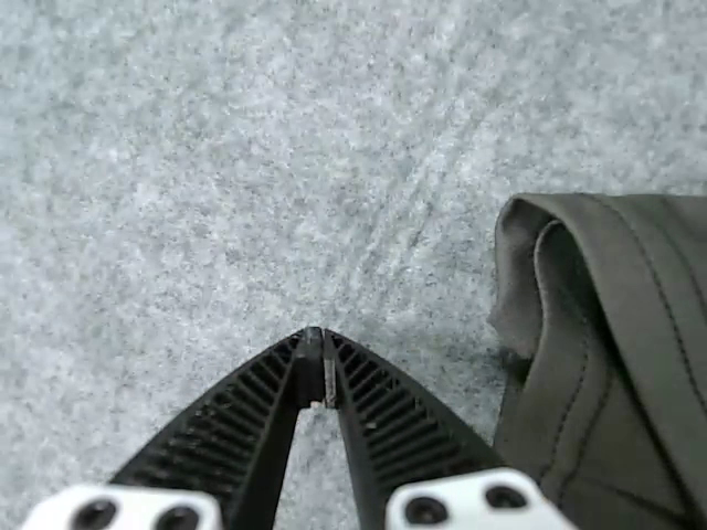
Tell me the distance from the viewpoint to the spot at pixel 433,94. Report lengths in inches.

5.2in

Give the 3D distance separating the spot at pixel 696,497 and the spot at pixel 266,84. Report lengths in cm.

14.2cm

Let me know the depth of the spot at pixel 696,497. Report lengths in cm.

10.5cm

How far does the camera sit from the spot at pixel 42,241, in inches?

5.9in

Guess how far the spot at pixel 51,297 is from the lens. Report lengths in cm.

15.0cm

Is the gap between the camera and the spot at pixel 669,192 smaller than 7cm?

No

